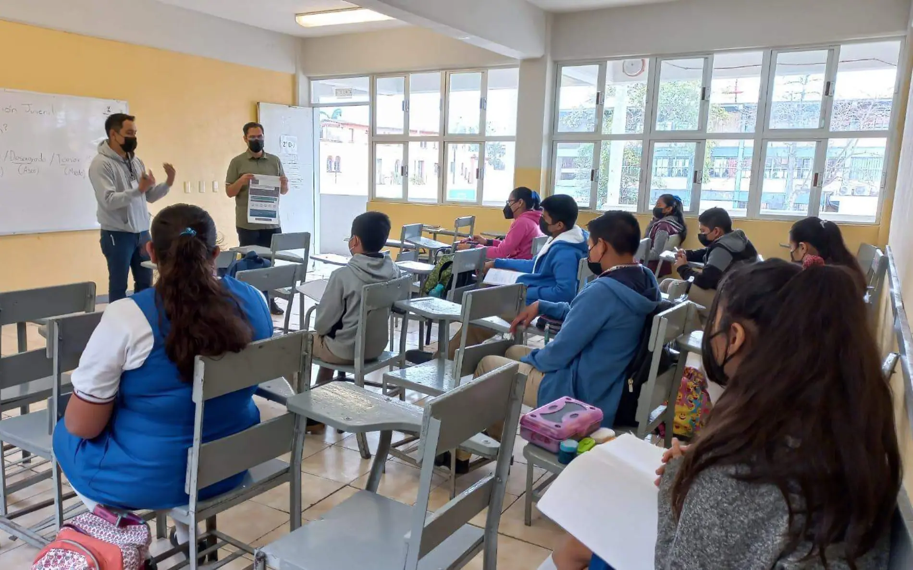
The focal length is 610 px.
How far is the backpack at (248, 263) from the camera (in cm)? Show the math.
Edge pixels: (218, 274), (270, 260)
Real size ≈ 39.1 cm
Size in pixels = √((270 − 218)² + (274 − 260)²) = 54 px
Depth = focal length × real size / size in pixels = 610 × 39.1 / 54 = 441.7 cm
